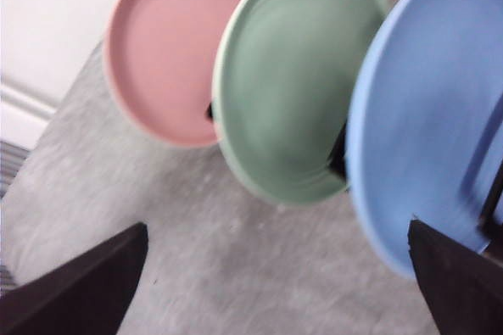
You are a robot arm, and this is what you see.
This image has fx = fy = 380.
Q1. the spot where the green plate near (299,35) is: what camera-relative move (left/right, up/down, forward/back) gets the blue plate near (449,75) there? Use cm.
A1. left by 10.0 centimetres, up by 4.3 centimetres and forward by 5.4 centimetres

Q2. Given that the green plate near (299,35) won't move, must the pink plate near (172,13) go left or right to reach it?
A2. right

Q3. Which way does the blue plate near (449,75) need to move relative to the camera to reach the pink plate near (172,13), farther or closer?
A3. farther

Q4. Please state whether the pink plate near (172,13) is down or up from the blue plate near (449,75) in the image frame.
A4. up

